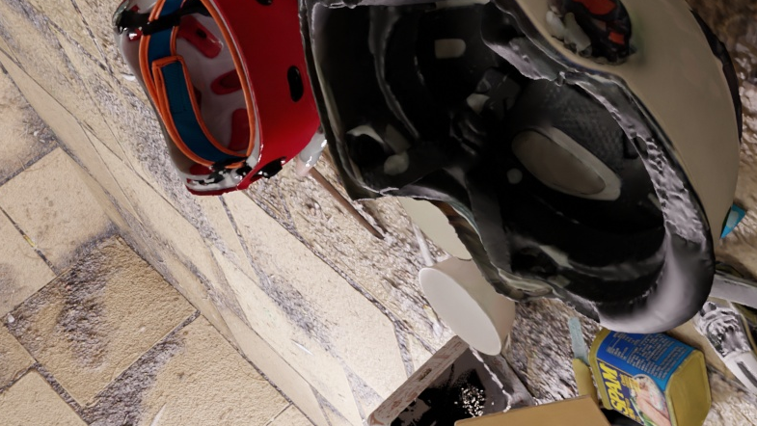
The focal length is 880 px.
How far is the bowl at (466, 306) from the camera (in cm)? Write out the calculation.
Opposite edges: (420, 269), (502, 350)
Physical size: about 12.0 cm
Apparent size = sqrt((502 - 420)^2 + (350 - 269)^2) = 115 px
Distance = focal length * physical size / apparent size = 880 * 12.0 / 115 = 91.8 cm
